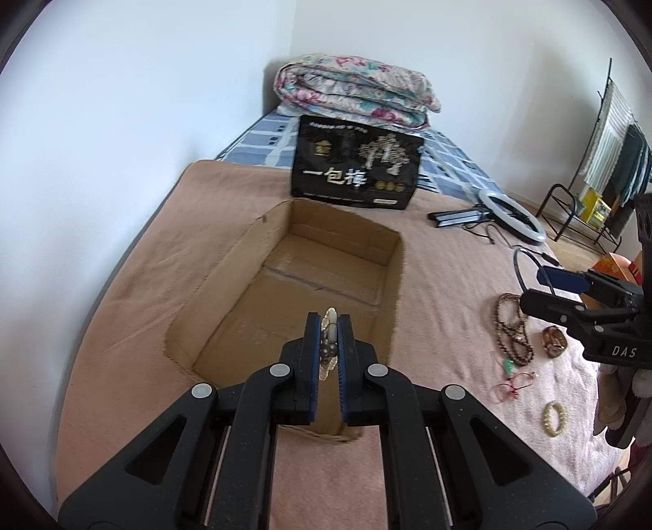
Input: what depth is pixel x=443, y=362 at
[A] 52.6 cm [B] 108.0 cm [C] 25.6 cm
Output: C
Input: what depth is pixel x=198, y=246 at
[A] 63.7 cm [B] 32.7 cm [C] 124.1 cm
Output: B
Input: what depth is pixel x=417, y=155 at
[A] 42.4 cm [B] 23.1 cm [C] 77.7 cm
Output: A
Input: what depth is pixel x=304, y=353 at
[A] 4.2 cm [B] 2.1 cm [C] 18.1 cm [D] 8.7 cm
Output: D
